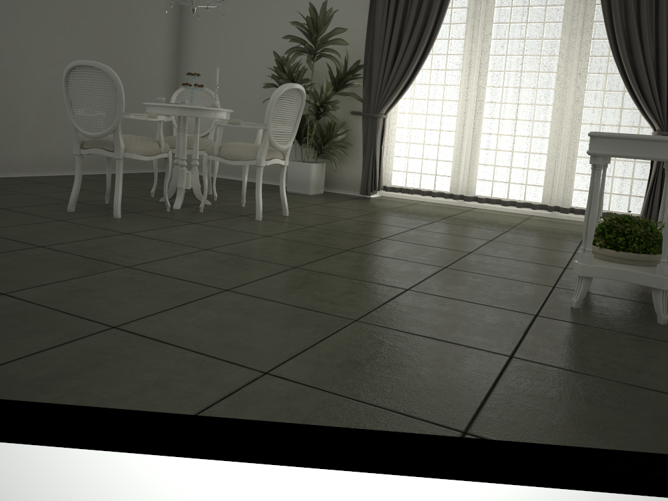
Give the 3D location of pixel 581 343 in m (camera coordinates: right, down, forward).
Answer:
(0.92, 0.35, 2.24)

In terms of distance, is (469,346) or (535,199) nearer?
(469,346)

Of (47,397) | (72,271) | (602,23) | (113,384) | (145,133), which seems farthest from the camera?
(145,133)

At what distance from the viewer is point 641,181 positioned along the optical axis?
5409mm

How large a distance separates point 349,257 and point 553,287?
1.12 m

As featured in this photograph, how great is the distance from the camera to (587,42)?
5.46 metres

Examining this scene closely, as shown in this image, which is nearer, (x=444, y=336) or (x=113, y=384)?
(x=113, y=384)

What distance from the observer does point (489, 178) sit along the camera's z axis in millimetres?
6108

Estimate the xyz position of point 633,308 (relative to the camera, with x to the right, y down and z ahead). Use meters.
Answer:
(1.40, 0.27, 2.79)

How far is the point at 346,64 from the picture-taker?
623 centimetres

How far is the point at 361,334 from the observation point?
7.06 ft

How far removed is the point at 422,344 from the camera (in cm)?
210

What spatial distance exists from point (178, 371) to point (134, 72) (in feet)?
20.8

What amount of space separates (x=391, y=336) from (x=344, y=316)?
253 millimetres

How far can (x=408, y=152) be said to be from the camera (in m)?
6.44

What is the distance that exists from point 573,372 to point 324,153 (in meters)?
5.02

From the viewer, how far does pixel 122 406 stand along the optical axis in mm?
1496

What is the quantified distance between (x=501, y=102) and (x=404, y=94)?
101 cm

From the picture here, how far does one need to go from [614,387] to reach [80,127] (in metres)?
3.65

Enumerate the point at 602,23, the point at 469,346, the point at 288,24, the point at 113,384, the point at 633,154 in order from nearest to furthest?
the point at 113,384, the point at 469,346, the point at 633,154, the point at 602,23, the point at 288,24

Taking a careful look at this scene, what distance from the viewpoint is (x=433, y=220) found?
523cm

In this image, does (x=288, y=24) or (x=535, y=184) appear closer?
(x=535, y=184)

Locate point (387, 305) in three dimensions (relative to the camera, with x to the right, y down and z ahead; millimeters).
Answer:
(229, 231, 2530)
